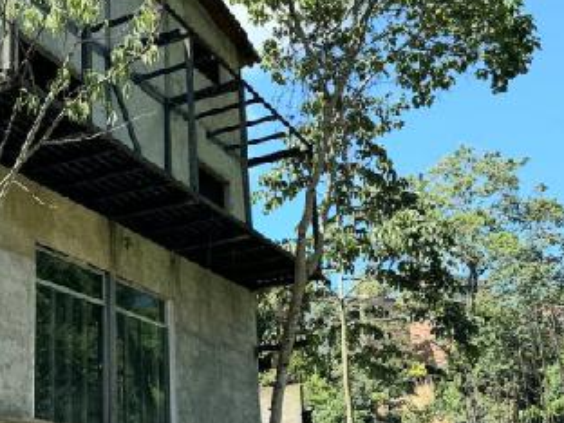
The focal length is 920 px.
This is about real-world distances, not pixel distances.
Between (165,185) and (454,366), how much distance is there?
15640 millimetres

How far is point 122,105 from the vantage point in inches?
559

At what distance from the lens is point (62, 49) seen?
13626mm

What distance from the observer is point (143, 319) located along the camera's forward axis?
1505cm

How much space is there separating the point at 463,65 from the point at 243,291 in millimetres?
6203

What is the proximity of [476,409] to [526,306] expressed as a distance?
456cm

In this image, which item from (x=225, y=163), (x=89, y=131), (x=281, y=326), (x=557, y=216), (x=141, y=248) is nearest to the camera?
(x=89, y=131)

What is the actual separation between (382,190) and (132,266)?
654 centimetres

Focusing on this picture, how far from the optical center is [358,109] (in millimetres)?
18591

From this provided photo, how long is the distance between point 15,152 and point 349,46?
7.05 metres

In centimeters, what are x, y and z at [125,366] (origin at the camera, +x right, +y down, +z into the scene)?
(-247, 244, 1422)

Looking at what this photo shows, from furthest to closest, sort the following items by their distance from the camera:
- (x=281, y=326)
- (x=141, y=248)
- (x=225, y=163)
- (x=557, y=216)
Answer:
(x=557, y=216) > (x=281, y=326) > (x=225, y=163) > (x=141, y=248)

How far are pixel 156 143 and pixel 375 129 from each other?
5.12 meters

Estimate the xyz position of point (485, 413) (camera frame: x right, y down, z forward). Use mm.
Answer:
(7216, 7212, 32975)

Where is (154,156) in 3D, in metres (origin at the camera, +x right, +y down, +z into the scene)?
(-2.22, -0.95, 15.88)

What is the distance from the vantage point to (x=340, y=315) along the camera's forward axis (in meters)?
26.0

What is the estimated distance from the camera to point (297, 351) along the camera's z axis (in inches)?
895

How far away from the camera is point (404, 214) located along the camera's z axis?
19.2 meters

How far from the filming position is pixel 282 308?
2487cm

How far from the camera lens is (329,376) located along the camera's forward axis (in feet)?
101

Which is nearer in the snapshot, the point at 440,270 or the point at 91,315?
the point at 91,315

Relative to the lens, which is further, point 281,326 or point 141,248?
point 281,326

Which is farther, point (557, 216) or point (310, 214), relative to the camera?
point (557, 216)
